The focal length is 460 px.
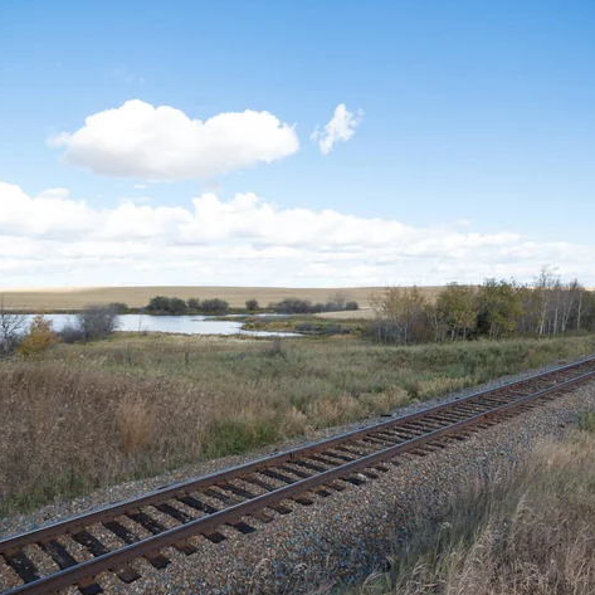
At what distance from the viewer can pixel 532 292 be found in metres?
57.1

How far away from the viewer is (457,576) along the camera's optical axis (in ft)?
11.7

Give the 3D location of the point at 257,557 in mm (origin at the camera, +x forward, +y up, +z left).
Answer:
(4647, -2637, 412)

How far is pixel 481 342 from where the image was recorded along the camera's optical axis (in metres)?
32.0

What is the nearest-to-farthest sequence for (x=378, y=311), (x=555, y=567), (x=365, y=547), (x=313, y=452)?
(x=555, y=567), (x=365, y=547), (x=313, y=452), (x=378, y=311)

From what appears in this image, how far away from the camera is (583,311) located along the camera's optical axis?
63.2 meters

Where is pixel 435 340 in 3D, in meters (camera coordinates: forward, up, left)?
(49.56, -4.62, -14.61)

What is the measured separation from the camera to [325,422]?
34.9 ft

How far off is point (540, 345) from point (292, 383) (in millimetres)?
19153

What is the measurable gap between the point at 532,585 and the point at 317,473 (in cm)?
355

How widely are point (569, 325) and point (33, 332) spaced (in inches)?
2460

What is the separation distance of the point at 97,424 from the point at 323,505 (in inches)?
182

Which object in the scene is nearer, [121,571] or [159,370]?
[121,571]

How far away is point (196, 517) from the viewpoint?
5488mm

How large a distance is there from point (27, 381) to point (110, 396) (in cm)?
158

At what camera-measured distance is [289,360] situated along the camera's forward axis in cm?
2042

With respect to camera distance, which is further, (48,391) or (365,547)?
(48,391)

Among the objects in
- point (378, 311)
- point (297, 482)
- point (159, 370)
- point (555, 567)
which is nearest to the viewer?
point (555, 567)

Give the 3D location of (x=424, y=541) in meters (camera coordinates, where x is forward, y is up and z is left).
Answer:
(4.67, -2.45, -1.26)

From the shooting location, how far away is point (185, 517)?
5.45 meters

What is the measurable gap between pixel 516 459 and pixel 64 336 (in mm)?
54144

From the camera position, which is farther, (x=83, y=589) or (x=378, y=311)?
(x=378, y=311)

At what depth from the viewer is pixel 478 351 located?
23.6m
